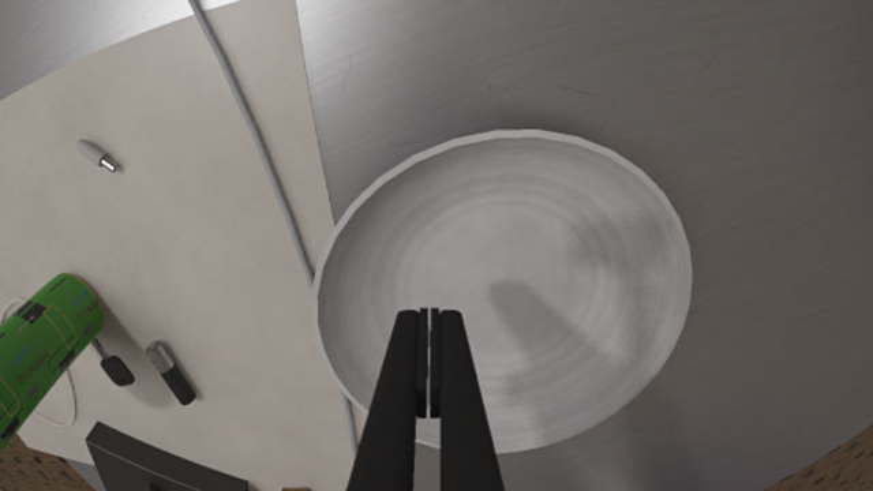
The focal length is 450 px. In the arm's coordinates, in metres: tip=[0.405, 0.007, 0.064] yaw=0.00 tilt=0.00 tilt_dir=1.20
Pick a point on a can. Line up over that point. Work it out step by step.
Can: pixel (42, 345)
Going straight down, the gripper lands at: (432, 211)
Error right in the picture ≈ -0.234 m
Error up in the picture ≈ -0.057 m
Picture right, in the arm's axes = (cos(yaw), sin(yaw)) = (cos(0.00), sin(0.00)) = (1.000, 0.000)
Picture up, in the arm's axes = (-sin(yaw), cos(yaw)) = (0.000, 1.000)
Move = error right × picture right + error up × picture up = -0.234 × (1.000, 0.000) + (-0.057) × (0.000, 1.000) = (-0.234, -0.057) m
New position = tip + move = (0.405, 0.007) + (-0.234, -0.057) = (0.171, -0.050) m
Distance to move = √((-0.234)² + (-0.057)²) = 0.241 m
Already lined up (within 0.02 m)? 0.241 ≥ 0.02, so no
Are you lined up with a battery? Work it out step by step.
Battery: pixel (169, 373)
Going straight down, the gripper lands at: (432, 211)
Error right in the picture ≈ -0.182 m
Error up in the picture ≈ -0.113 m
Picture right, in the arm's axes = (cos(yaw), sin(yaw)) = (cos(0.00), sin(0.00)) = (1.000, 0.000)
Picture up, in the arm's axes = (-sin(yaw), cos(yaw)) = (0.000, 1.000)
Move = error right × picture right + error up × picture up = -0.182 × (1.000, 0.000) + (-0.113) × (0.000, 1.000) = (-0.182, -0.113) m
New position = tip + move = (0.405, 0.007) + (-0.182, -0.113) = (0.223, -0.106) m
Distance to move = √((-0.182)² + (-0.113)²) = 0.214 m
Lined up (within 0.02 m)? 0.214 ≥ 0.02, so no
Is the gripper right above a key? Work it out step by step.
Key: pixel (113, 367)
Going straight down, the gripper lands at: (432, 211)
Error right in the picture ≈ -0.248 m
Error up in the picture ≈ -0.125 m
Picture right, in the arm's axes = (cos(yaw), sin(yaw)) = (cos(0.00), sin(0.00)) = (1.000, 0.000)
Picture up, in the arm's axes = (-sin(yaw), cos(yaw)) = (0.000, 1.000)
Move = error right × picture right + error up × picture up = -0.248 × (1.000, 0.000) + (-0.125) × (0.000, 1.000) = (-0.248, -0.125) m
New position = tip + move = (0.405, 0.007) + (-0.248, -0.125) = (0.157, -0.118) m
Distance to move = √((-0.248)² + (-0.125)²) = 0.278 m
Lined up (within 0.02 m)? 0.278 ≥ 0.02, so no
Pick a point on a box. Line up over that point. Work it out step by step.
Box: pixel (150, 465)
Going straight down, the gripper lands at: (432, 211)
Error right in the picture ≈ -0.249 m
Error up in the picture ≈ -0.225 m
Picture right, in the arm's axes = (cos(yaw), sin(yaw)) = (cos(0.00), sin(0.00)) = (1.000, 0.000)
Picture up, in the arm's axes = (-sin(yaw), cos(yaw)) = (0.000, 1.000)
Move = error right × picture right + error up × picture up = -0.249 × (1.000, 0.000) + (-0.225) × (0.000, 1.000) = (-0.249, -0.225) m
New position = tip + move = (0.405, 0.007) + (-0.249, -0.225) = (0.156, -0.218) m
Distance to move = √((-0.249)² + (-0.225)²) = 0.336 m
Already lined up (within 0.02 m)? 0.336 ≥ 0.02, so no
